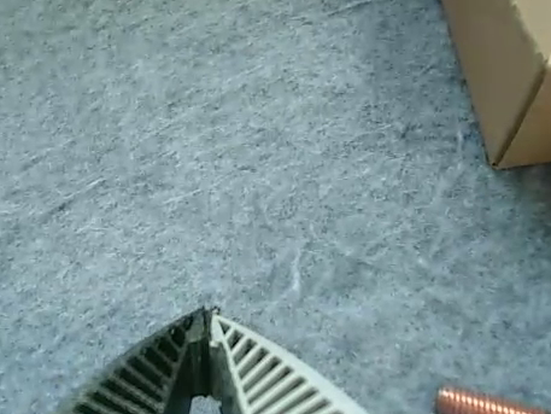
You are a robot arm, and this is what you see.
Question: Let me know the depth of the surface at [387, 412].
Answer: 15.2 cm

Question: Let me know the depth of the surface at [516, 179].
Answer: 18.0 cm

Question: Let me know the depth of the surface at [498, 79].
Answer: 17.0 cm

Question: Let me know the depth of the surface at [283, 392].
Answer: 9.8 cm

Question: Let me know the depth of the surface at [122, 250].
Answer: 18.7 cm

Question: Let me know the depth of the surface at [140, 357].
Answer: 10.6 cm

